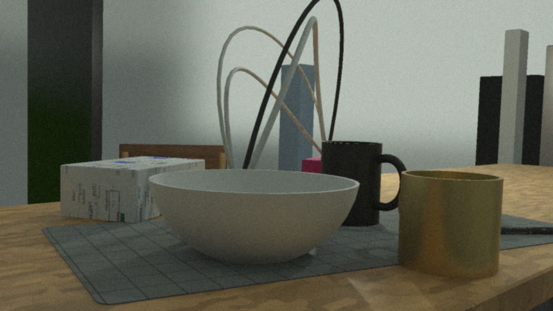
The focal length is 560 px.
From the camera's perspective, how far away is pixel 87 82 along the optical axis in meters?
1.678

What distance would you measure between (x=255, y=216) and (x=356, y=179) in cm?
24.2

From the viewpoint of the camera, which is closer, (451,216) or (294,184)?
(451,216)

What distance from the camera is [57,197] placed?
6.067 ft

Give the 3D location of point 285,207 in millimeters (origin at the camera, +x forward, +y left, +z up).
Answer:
(407, -6, -37)

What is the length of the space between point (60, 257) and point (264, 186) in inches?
8.13

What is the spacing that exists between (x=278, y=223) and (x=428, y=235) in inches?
4.77

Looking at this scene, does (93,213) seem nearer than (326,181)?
No

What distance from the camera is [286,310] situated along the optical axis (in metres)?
0.352

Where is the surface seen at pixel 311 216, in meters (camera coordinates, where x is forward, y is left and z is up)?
(0.420, -0.026, -0.045)

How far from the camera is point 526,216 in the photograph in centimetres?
74.1

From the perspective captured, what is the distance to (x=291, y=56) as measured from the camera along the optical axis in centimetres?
87.8

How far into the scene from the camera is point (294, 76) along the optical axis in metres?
2.211

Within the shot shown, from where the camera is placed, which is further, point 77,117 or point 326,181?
point 77,117

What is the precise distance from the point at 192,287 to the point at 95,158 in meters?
1.388

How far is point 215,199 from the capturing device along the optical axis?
0.405 m

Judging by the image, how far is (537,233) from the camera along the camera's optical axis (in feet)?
2.001
